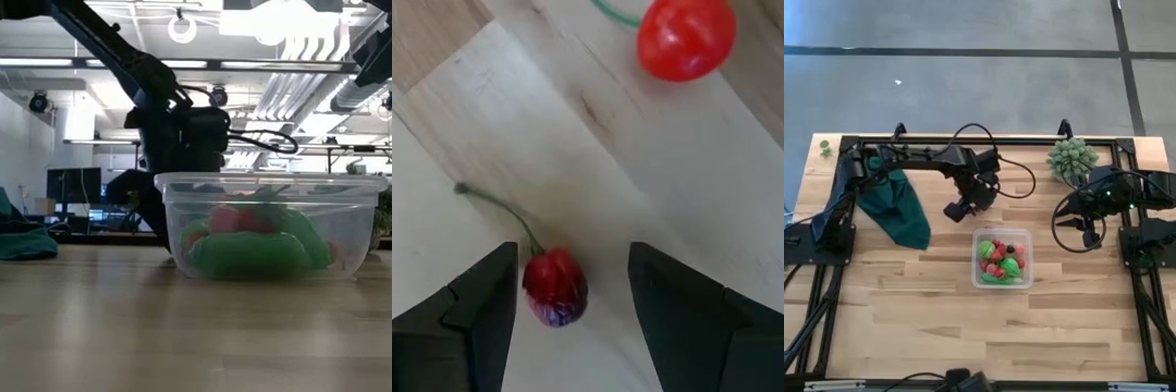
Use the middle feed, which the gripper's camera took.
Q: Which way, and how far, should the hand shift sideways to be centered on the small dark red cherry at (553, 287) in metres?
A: left 0.009 metres
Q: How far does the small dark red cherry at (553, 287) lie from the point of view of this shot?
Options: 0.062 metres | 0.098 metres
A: 0.098 metres
